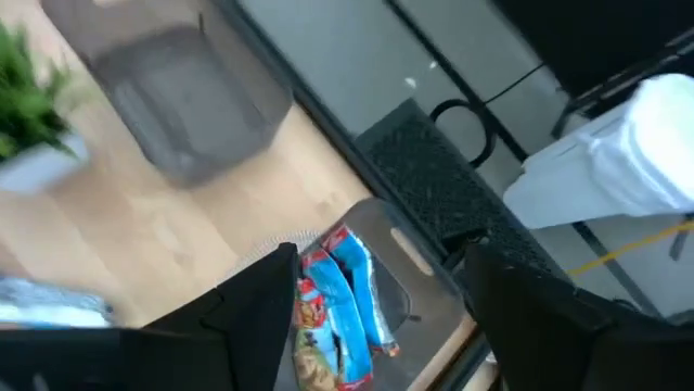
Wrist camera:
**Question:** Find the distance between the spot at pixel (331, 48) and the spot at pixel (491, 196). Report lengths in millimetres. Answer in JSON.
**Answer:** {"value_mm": 1007}

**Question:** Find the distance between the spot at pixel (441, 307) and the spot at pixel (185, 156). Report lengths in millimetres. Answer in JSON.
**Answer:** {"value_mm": 311}

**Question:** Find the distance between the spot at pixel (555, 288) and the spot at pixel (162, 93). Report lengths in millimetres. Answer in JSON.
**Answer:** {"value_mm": 408}

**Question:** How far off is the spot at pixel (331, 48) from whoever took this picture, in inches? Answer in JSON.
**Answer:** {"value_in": 58.5}

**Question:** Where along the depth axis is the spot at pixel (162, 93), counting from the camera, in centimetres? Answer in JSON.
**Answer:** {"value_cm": 37.5}

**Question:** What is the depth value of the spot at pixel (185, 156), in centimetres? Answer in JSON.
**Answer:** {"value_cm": 36.4}

